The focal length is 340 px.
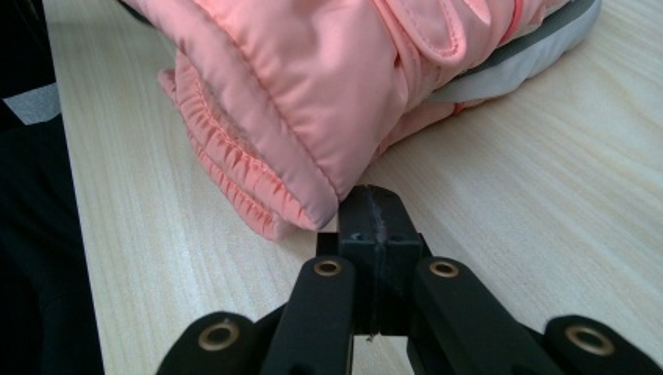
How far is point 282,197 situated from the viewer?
100mm

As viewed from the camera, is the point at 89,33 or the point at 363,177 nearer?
the point at 363,177

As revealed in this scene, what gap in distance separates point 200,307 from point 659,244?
18.1cm

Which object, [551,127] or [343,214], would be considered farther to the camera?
[551,127]

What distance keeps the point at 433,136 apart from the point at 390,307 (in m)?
0.104

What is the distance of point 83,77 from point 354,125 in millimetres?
257

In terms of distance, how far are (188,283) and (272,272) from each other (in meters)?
0.041

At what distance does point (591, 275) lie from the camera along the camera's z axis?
0.122 meters

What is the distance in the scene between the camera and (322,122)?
0.266ft

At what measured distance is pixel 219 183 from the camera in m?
0.152

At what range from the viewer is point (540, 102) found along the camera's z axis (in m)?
0.158

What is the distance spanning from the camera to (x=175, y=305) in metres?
0.152

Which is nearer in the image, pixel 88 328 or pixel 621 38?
pixel 621 38

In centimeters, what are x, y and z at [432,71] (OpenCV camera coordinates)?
(2.9, -3.3, 9.5)

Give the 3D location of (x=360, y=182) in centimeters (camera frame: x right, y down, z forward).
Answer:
(1.4, -0.3, 15.9)

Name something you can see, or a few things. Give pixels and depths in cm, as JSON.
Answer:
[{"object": "glove", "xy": [313, 77], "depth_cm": 7.8}]

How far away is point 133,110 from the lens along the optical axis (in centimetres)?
21.8

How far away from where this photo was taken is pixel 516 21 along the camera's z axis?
128mm
